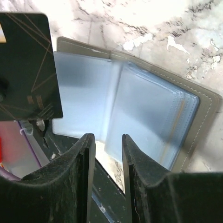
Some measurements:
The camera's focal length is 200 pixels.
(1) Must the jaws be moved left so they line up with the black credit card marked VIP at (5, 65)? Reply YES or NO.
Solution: YES
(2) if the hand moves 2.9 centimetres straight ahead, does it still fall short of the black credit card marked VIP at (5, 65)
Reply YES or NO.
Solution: NO
